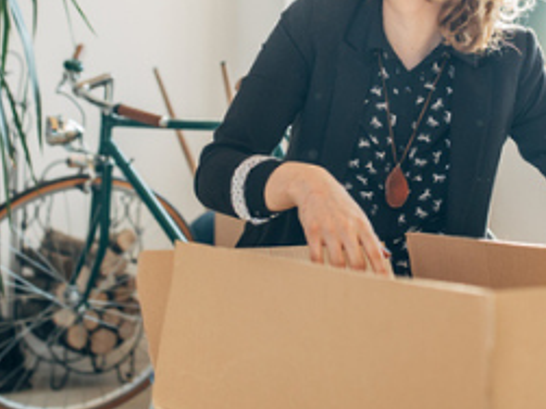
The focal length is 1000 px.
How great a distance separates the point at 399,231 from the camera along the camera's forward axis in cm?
143

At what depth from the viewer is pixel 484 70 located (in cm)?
145

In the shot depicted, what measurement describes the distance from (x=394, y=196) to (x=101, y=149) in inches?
54.8

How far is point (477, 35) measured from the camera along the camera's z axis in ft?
4.83

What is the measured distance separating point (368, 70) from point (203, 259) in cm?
84

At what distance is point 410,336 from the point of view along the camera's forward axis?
50cm

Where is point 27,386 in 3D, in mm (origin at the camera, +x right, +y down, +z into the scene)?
(-723, 533, 2962)

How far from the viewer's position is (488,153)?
141 centimetres

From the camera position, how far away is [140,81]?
337 centimetres

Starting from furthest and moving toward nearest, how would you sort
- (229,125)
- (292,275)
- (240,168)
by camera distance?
(229,125) → (240,168) → (292,275)

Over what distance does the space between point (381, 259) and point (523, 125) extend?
2.52ft

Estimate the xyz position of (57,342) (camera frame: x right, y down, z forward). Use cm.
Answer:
(-63, 40, 295)

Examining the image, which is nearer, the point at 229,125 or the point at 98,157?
the point at 229,125

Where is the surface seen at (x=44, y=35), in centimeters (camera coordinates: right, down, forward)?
(-73, -54, 315)

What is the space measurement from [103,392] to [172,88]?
43.6 inches

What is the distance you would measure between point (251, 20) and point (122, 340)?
4.12 feet

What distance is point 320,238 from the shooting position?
32.8 inches

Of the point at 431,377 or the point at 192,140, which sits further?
the point at 192,140

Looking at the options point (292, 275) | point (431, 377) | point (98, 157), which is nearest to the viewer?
point (431, 377)

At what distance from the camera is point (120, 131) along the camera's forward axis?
332 centimetres

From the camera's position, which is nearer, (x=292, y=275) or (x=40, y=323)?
(x=292, y=275)

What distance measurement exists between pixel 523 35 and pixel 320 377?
107 centimetres

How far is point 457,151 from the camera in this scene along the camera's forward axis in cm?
141
